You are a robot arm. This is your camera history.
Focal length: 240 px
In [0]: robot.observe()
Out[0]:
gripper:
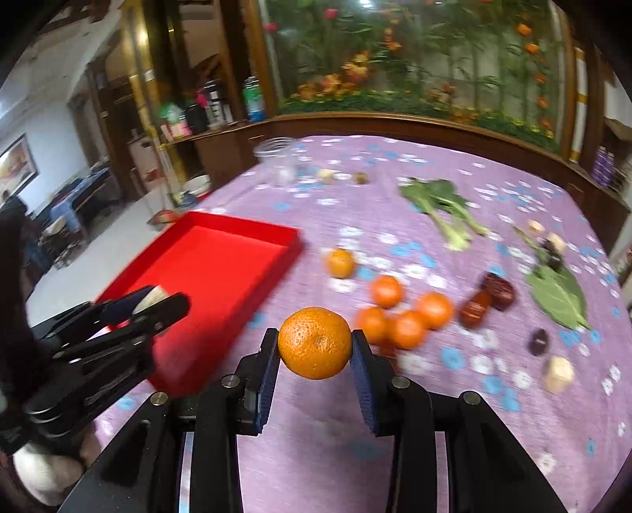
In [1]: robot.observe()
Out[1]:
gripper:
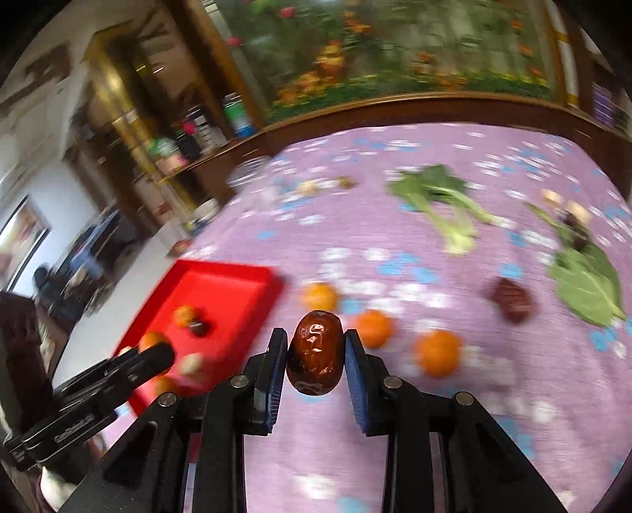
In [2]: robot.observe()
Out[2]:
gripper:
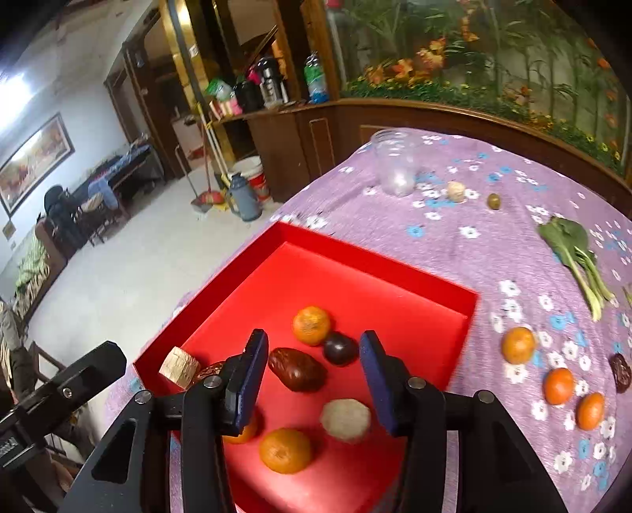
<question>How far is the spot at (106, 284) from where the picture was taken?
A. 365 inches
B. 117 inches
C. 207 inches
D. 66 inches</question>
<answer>D.</answer>
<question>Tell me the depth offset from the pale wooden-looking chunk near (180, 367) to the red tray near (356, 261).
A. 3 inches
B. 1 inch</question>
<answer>A.</answer>
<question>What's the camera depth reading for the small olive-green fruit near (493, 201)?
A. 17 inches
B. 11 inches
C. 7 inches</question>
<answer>B.</answer>
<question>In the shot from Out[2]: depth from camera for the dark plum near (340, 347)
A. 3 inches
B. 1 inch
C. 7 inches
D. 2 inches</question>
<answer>C.</answer>
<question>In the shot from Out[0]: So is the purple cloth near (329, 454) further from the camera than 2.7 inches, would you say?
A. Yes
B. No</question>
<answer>A.</answer>
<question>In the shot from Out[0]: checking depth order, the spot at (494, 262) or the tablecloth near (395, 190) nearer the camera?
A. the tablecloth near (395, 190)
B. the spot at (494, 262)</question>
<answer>B.</answer>
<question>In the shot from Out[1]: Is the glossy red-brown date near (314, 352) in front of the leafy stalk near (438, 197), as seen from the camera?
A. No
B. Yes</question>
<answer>B.</answer>
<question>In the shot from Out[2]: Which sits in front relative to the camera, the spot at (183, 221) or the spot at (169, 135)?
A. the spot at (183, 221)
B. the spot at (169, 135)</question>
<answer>A.</answer>
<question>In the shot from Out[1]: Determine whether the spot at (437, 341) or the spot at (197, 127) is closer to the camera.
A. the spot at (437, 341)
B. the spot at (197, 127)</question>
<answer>A.</answer>
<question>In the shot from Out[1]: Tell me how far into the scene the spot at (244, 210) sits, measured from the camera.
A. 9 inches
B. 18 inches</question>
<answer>B.</answer>
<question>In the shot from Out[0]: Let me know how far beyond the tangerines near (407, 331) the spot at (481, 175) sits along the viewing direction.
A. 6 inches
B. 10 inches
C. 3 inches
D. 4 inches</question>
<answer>B.</answer>
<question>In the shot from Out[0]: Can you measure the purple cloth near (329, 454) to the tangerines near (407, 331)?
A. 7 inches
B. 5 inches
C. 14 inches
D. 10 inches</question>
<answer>B.</answer>
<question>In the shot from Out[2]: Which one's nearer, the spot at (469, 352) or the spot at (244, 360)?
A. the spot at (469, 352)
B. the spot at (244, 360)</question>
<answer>B.</answer>
